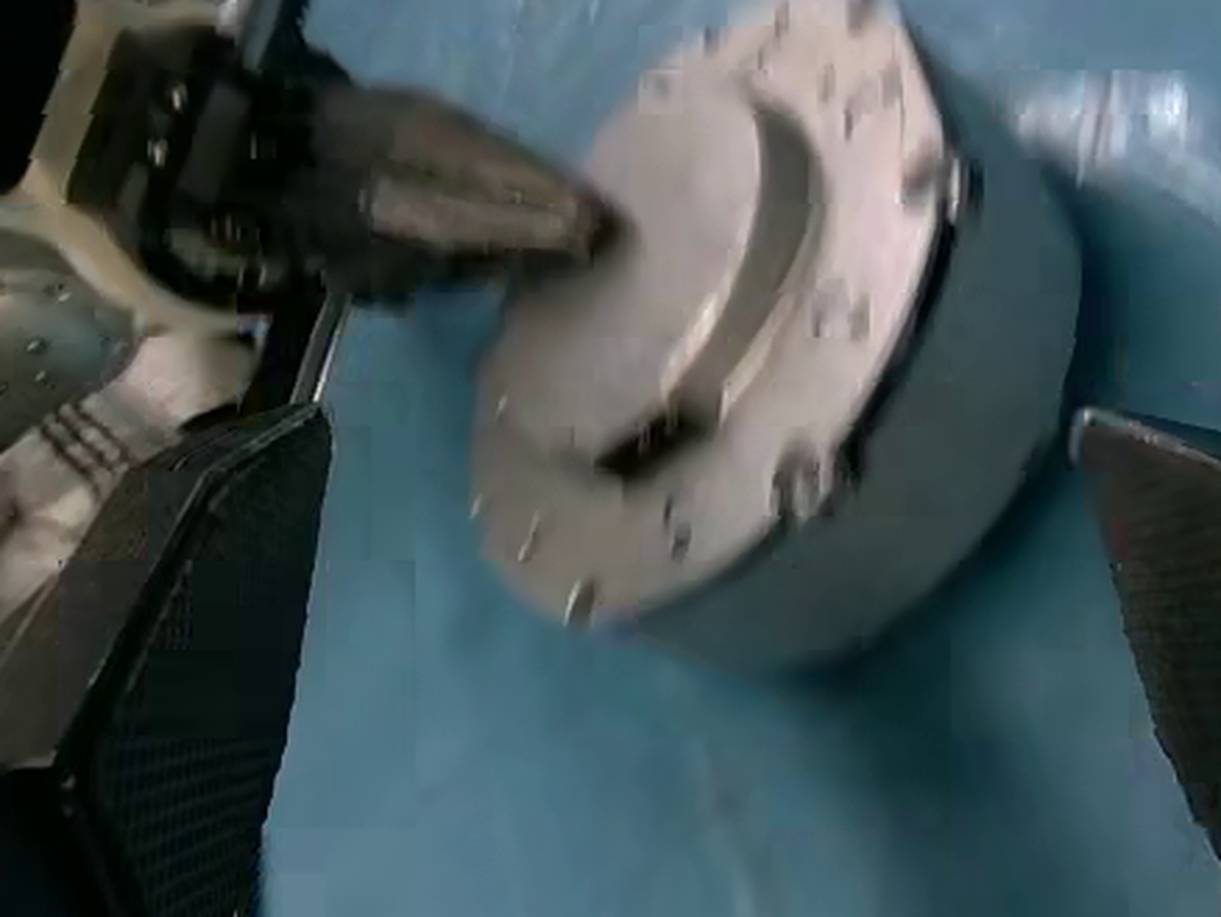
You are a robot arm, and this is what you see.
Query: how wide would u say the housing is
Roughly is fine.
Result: 6 cm
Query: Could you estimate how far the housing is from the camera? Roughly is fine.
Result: 12 cm
